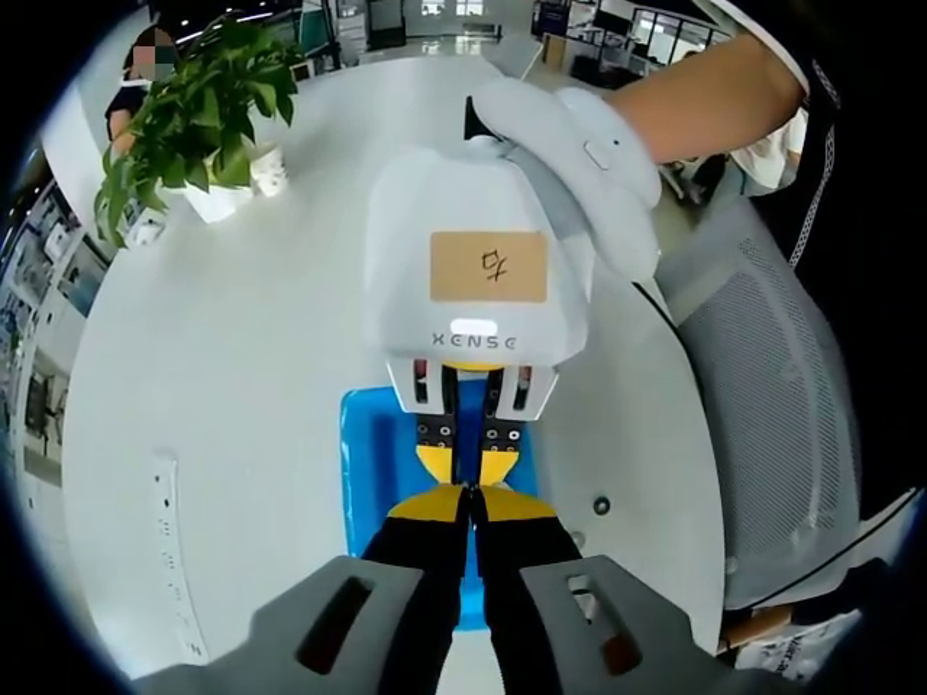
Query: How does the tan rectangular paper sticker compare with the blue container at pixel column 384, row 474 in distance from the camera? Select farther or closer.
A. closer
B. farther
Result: A.
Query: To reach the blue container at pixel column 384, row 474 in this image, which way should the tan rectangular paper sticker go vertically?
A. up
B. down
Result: B.
